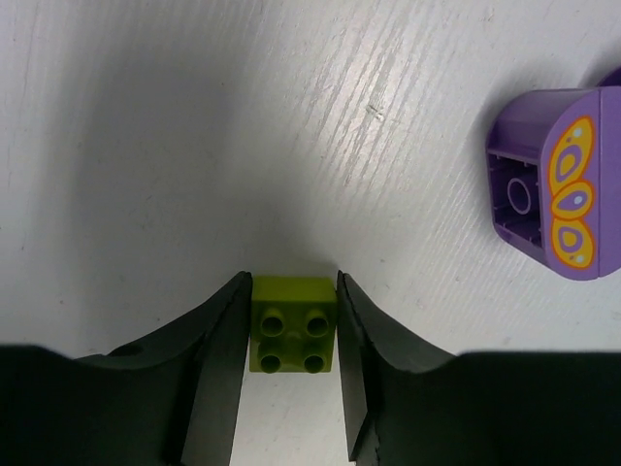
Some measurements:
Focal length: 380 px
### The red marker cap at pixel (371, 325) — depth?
not in frame

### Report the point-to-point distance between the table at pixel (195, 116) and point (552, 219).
0.122 m

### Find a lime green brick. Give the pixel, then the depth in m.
(293, 340), 0.136 m

